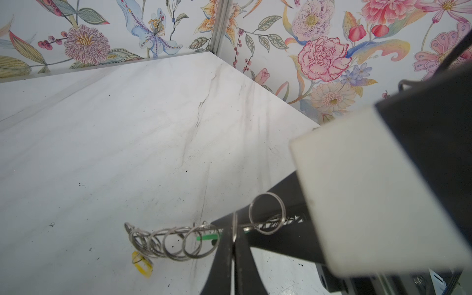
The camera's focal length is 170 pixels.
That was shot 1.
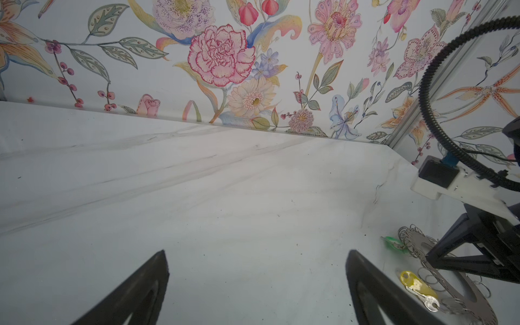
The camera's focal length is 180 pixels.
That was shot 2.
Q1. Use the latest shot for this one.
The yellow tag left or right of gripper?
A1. right

